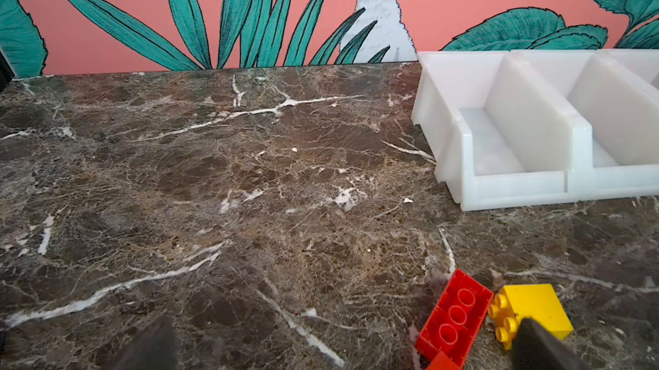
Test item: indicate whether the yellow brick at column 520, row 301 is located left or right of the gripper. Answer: right
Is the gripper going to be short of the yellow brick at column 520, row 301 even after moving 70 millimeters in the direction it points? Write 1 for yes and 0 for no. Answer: 1
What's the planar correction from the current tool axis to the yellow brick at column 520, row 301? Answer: right 131 millimeters, then down 125 millimeters
